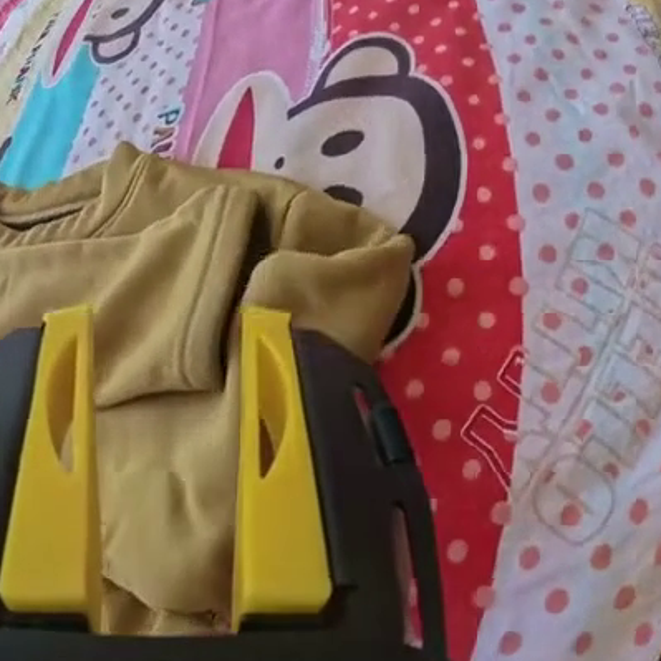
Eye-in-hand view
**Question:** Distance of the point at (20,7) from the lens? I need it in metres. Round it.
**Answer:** 0.51 metres

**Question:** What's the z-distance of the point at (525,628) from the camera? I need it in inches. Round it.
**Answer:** 6 inches

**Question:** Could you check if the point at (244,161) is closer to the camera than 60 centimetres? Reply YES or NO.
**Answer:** YES

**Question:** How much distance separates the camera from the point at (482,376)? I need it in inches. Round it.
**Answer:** 7 inches

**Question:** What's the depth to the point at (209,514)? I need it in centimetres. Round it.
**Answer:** 16 centimetres

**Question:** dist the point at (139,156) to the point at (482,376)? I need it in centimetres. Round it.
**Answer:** 23 centimetres

